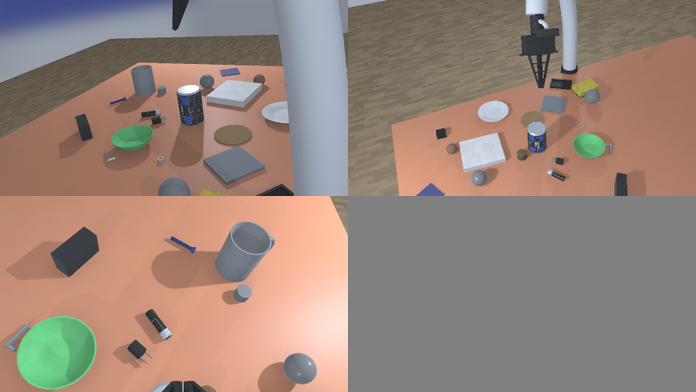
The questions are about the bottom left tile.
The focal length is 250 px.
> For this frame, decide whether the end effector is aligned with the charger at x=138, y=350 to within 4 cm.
nope
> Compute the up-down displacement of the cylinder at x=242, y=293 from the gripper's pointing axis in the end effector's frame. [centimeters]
up 6.5
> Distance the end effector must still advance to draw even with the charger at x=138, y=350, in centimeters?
28.5
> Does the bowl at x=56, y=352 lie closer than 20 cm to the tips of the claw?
nope
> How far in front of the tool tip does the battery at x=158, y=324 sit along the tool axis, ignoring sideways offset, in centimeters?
31.7
